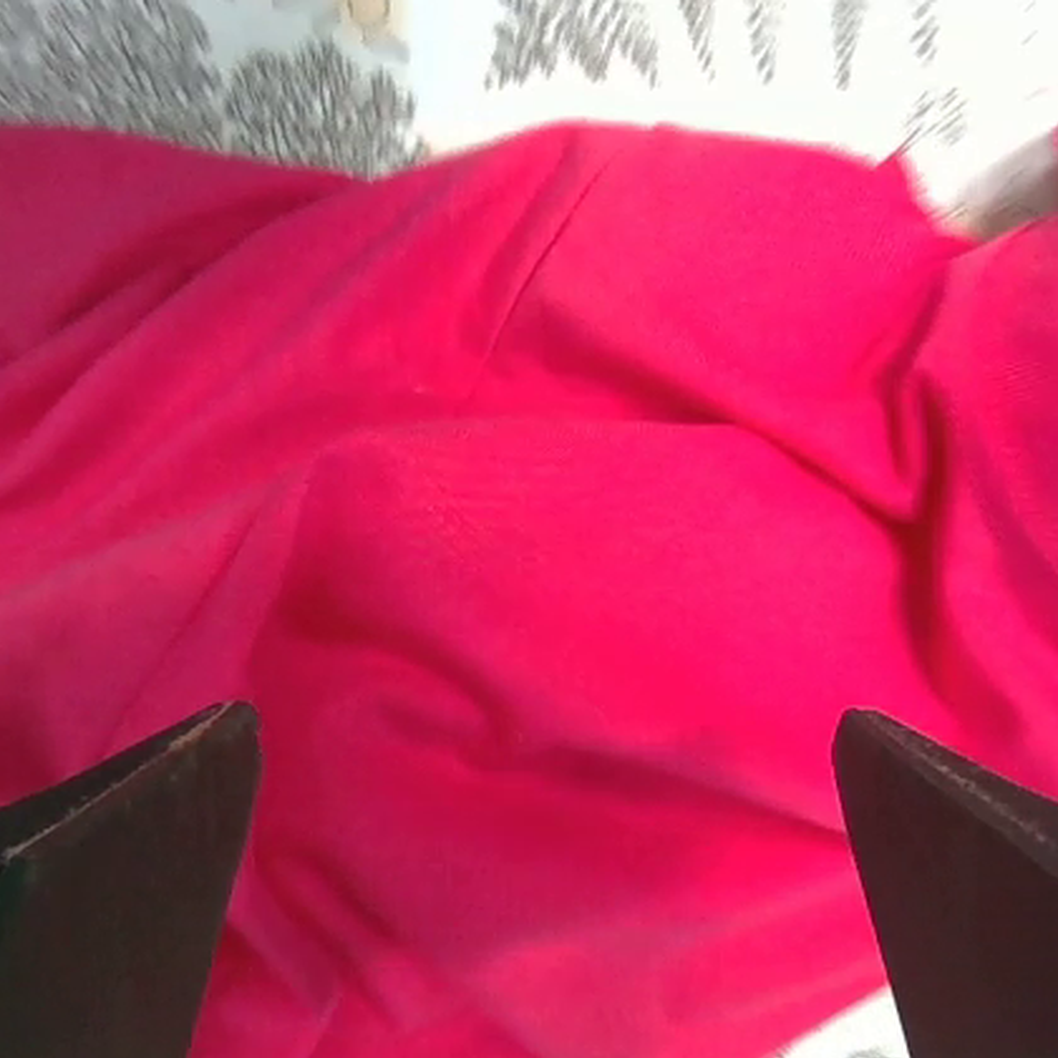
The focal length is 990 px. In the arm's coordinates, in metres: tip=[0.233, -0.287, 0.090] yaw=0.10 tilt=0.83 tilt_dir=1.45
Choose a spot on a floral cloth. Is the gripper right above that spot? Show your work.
Floral cloth: pixel (358, 86)
Going straight down, the gripper lands at: (513, 705)
Offset right in the image ≈ -0.024 m
Offset up in the image ≈ 0.122 m
Image right, in the arm's axes = (cos(yaw), sin(yaw)) = (cos(0.10), sin(0.10)) = (0.995, 0.100)
Image up, in the arm's axes = (-sin(yaw), cos(yaw)) = (-0.100, 0.995)
Move = offset right × image right + offset up × image up = -0.024 × (0.995, 0.100) + 0.122 × (-0.100, 0.995) = (-0.036, 0.119) m
Target = tip + move = (0.233, -0.287) + (-0.036, 0.119) = (0.197, -0.168) m
Distance to move = √((-0.036)² + 0.119²) = 0.124 m
Lined up (within 0.02 m)? 0.124 ≥ 0.02, so no
